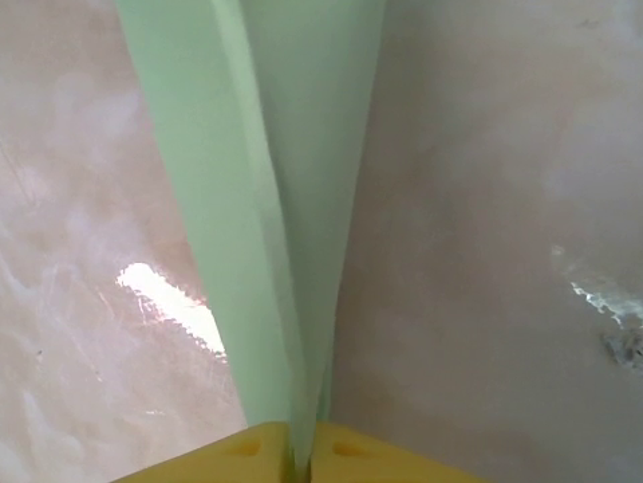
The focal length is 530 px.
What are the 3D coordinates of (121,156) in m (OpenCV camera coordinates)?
(-0.042, -0.018, 0.109)

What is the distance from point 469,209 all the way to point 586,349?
31 mm

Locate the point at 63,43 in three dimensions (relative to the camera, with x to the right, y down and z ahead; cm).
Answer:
(-5.5, -4.2, 11.0)

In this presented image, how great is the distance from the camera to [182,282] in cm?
10.9

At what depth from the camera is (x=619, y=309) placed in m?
0.09

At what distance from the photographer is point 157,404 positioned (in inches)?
4.45

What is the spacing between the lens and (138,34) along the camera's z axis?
10.5 centimetres

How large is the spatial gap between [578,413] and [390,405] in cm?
3.2

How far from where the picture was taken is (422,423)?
0.328 feet

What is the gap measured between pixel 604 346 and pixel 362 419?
45 millimetres

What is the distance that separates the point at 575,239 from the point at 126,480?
79mm

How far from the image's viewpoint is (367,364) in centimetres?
10.1

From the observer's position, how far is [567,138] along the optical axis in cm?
8.9

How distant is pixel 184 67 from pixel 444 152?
5.3 centimetres

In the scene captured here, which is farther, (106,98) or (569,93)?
(106,98)

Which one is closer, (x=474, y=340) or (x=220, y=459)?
(x=220, y=459)

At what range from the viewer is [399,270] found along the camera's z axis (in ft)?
0.32

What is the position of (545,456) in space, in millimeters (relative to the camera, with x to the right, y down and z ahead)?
(40, 38, 95)

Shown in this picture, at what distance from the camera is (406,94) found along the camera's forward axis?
9.5 centimetres

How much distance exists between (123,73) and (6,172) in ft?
0.12
